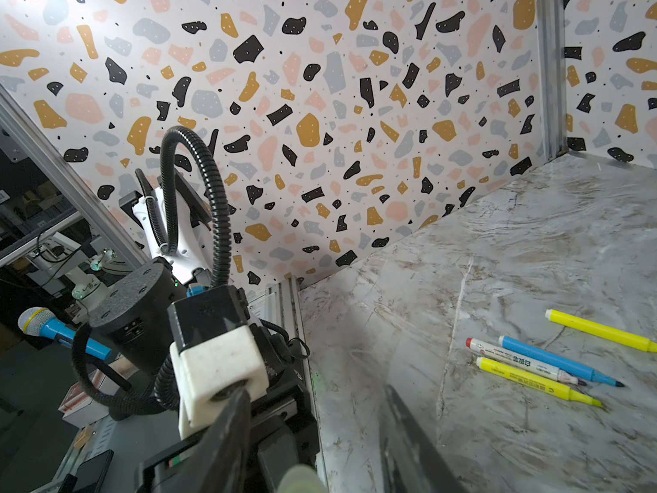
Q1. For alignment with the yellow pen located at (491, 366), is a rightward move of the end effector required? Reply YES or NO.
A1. YES.

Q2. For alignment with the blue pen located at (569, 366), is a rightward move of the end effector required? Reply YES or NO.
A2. YES.

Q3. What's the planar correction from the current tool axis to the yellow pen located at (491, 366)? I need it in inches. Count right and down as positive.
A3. (9.4, 9.2)

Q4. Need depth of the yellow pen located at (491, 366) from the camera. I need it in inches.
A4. 15.3

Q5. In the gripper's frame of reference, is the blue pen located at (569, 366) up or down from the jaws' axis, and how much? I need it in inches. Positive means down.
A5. 8.0

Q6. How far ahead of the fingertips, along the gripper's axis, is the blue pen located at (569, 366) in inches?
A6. 7.2

